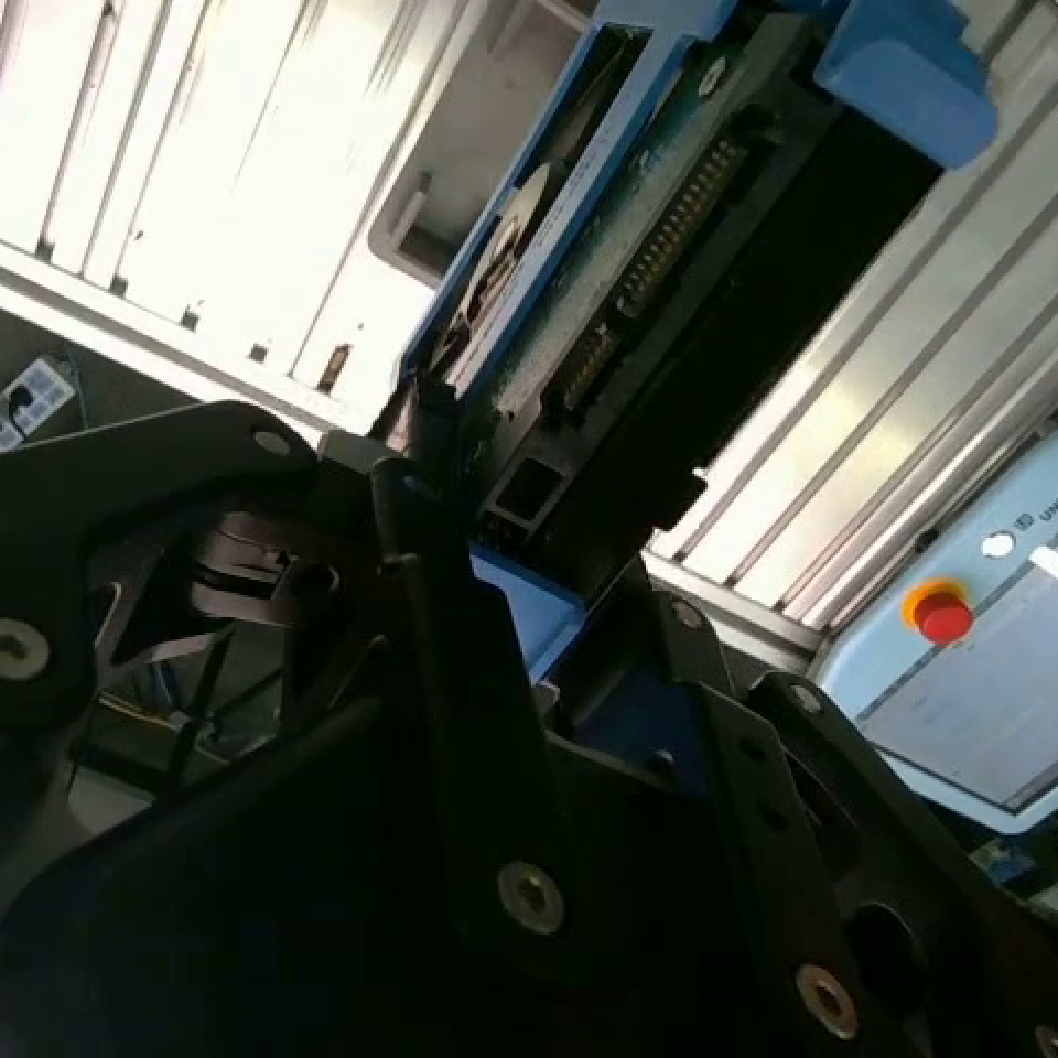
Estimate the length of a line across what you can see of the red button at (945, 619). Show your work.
Real size ~ 3.1 cm
Edges: (924, 598), (963, 637)
Size in pixels = sqrt((963 - 924)**2 + (637 - 598)**2) = 55 px
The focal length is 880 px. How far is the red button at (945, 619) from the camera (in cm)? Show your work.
Depth = focal length * real size / size in pixels = 880 * 3.1 / 55 = 49.6 cm
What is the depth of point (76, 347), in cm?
135.2
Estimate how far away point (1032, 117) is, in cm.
40.9
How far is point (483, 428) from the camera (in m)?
0.139
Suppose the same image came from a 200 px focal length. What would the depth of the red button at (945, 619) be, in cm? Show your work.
Depth = focal length * real size / size in pixels = 200 * 3.1 / 55 = 11.3 cm
